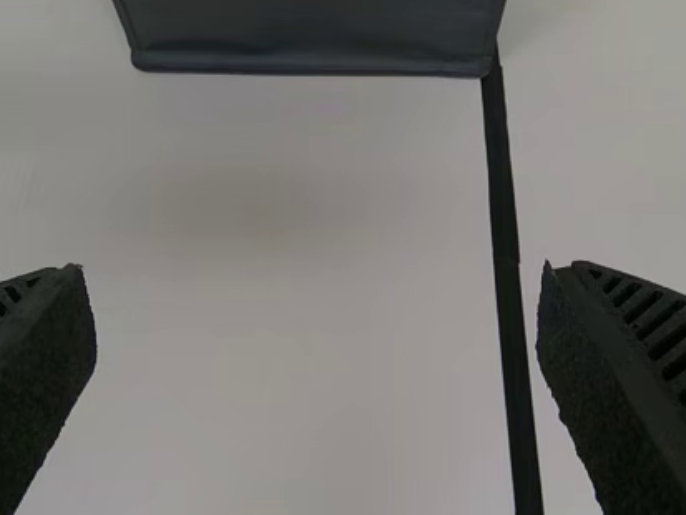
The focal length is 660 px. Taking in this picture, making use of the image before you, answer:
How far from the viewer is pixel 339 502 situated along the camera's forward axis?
0.404m

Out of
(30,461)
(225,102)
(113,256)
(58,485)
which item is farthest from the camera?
(225,102)

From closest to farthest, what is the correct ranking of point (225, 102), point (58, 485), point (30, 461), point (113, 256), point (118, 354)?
point (30, 461)
point (58, 485)
point (118, 354)
point (113, 256)
point (225, 102)

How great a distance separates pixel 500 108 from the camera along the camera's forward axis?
518 millimetres

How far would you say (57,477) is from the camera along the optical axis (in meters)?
0.413

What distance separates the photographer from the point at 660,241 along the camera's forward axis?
47.0 cm

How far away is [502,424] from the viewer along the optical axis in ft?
1.379

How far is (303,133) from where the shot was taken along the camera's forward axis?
0.511m

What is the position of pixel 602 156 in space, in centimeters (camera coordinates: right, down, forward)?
(20.2, -7.8, 49.9)

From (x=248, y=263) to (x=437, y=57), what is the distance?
0.226 meters

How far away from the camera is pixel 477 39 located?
19.90 inches

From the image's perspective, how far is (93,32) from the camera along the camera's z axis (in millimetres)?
554

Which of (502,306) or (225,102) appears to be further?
(225,102)

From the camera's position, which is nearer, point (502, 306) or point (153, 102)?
point (502, 306)

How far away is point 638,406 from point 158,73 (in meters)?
0.522

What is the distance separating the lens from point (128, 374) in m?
0.437

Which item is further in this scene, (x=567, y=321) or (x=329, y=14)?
(x=329, y=14)

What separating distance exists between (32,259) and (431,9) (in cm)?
34.2

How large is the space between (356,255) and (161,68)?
22.8cm

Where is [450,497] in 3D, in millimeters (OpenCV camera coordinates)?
(67, 148, 404)

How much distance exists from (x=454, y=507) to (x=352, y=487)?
6.3 cm

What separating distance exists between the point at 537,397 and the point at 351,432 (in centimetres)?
12.4

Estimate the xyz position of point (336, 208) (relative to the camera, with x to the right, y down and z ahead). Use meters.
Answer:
(-0.005, -0.036, 0.484)
